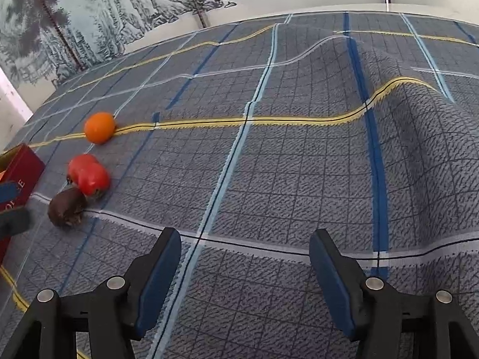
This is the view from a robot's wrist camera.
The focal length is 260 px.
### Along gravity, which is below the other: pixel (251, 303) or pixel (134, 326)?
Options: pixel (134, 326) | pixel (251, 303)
pixel (251, 303)

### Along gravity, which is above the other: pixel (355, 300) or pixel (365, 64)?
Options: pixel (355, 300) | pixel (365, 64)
pixel (355, 300)

